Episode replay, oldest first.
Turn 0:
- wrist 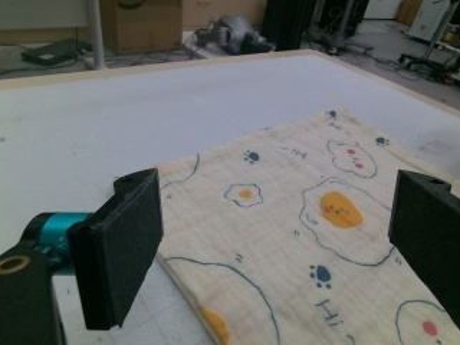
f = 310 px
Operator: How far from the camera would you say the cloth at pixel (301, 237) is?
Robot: Maybe 21.0 cm.
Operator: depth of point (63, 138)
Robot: 26.5 cm.
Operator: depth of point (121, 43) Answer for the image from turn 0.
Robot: The depth is 220.3 cm.
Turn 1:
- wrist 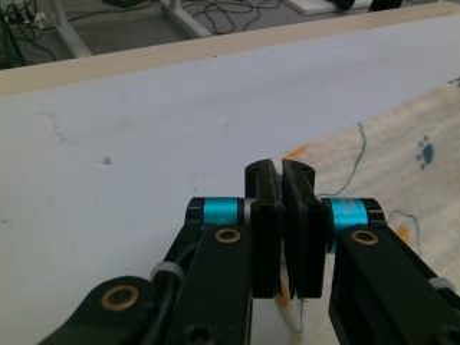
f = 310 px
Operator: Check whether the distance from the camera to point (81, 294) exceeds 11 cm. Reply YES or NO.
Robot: YES.
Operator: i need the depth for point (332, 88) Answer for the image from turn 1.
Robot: About 26.9 cm from the camera.
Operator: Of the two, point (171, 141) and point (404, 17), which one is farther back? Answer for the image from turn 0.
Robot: Point (404, 17) is farther.
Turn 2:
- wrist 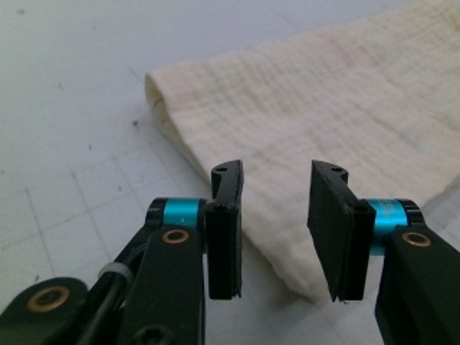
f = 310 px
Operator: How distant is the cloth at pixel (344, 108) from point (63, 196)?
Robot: Roughly 16.8 cm.
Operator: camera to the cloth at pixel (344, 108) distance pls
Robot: 19.9 cm from the camera.
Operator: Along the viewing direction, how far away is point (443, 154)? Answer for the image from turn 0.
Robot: The camera is 33.5 cm from point (443, 154).
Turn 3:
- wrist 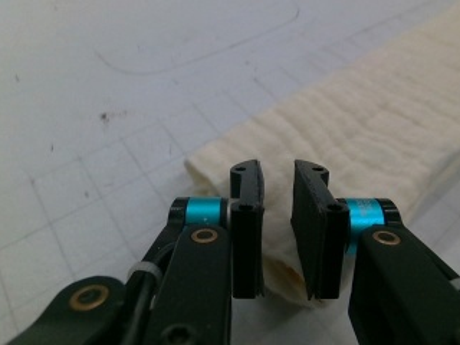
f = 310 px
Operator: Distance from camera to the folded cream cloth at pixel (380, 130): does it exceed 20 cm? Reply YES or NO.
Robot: NO.
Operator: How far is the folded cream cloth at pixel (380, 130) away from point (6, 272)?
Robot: Somewhere around 15.0 cm.
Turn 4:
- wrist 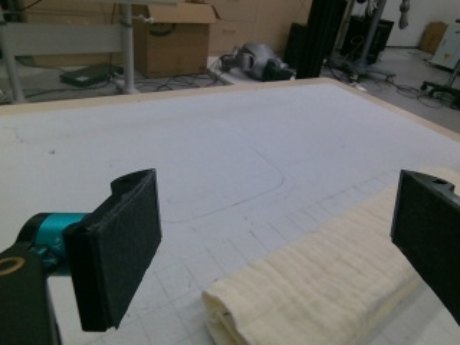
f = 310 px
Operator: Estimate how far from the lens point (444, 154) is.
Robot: 41.5 cm or so.
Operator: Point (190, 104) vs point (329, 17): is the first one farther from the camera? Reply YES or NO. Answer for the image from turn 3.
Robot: NO.
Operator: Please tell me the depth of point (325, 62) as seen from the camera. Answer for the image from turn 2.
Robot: Depth: 21.6 cm.
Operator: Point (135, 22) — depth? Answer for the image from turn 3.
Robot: I'd estimate 20.6 cm.
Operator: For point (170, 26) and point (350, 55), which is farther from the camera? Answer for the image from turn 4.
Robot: Point (350, 55) is deeper.
